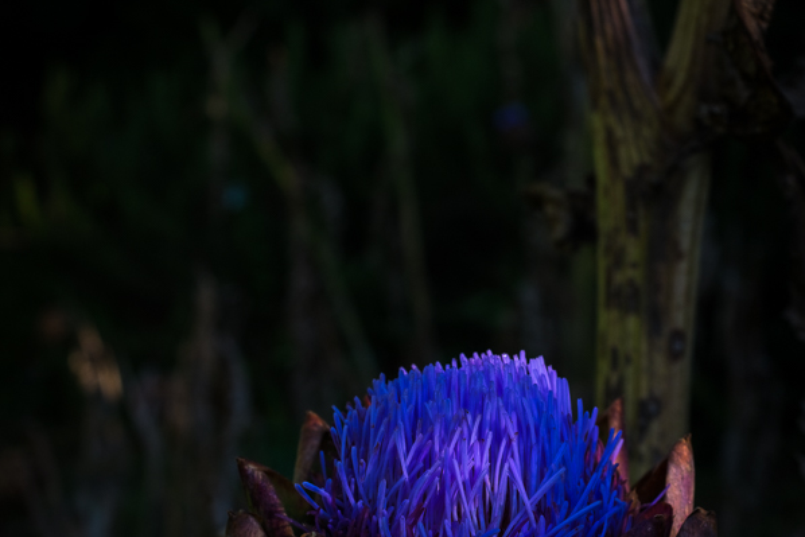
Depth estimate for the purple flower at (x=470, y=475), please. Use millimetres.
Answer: 255
